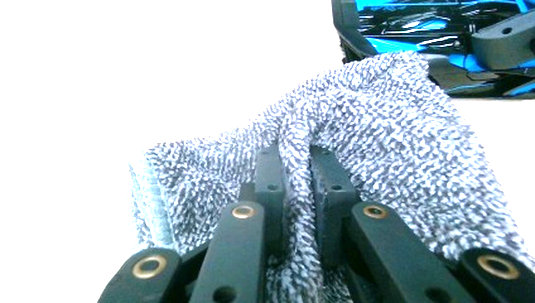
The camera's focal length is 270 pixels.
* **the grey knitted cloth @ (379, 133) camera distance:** 8.7 centimeters
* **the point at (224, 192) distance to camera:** 9.0 centimeters
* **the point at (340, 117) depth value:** 9.2 centimeters
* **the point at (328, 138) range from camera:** 9.3 centimeters
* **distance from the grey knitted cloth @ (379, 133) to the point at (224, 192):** 5.3 centimeters
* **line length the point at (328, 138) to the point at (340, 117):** 0.8 centimeters
